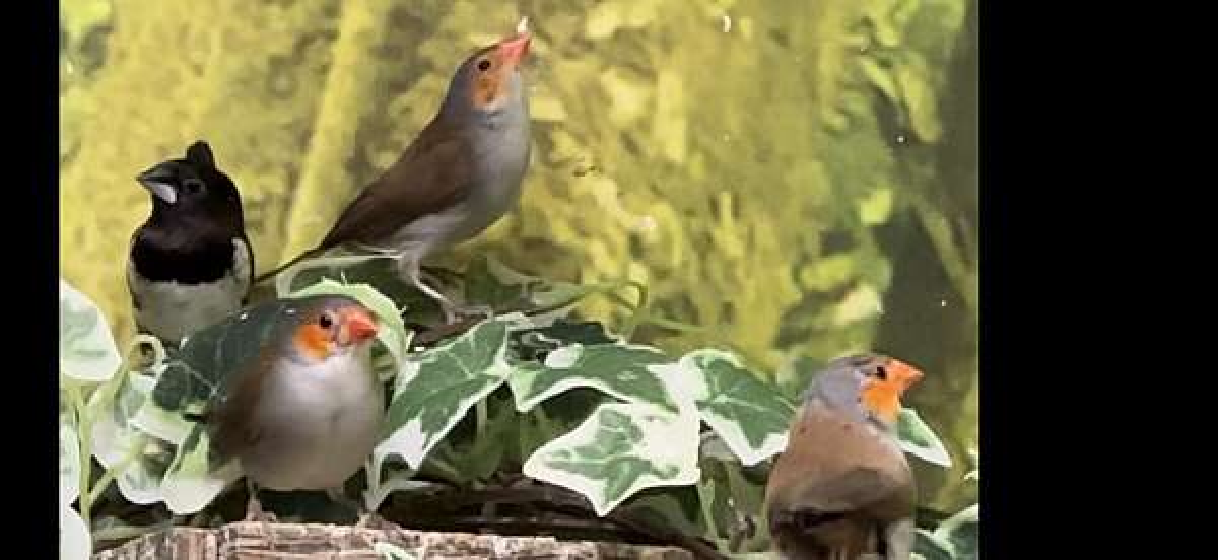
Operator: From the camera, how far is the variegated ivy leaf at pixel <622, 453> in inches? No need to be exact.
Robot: 38 inches.
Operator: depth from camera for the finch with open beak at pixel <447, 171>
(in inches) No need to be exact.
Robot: 39 inches.
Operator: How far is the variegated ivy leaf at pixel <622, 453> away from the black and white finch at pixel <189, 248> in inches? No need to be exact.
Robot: 5 inches.
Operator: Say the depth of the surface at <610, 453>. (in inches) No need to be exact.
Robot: 38 inches.
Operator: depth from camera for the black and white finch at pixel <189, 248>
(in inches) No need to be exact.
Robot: 39 inches.
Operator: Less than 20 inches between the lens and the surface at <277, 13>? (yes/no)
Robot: No.
